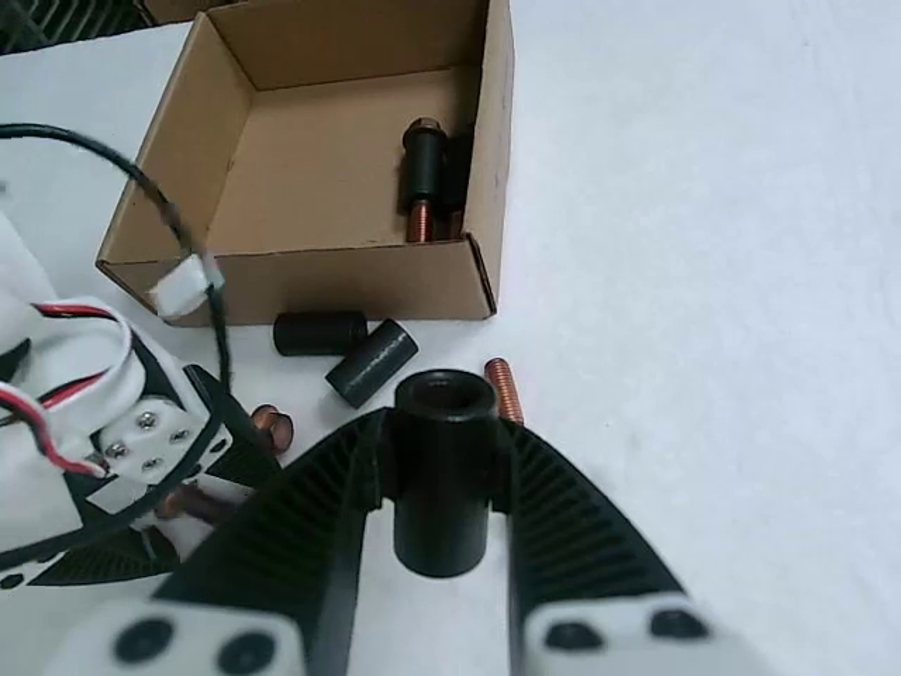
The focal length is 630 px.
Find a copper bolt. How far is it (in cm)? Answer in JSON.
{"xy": [276, 426], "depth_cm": 23.7}
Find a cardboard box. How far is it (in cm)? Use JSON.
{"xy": [292, 97], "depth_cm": 34.6}
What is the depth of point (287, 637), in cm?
7.5
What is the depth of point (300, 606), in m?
0.081
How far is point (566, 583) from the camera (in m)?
0.086
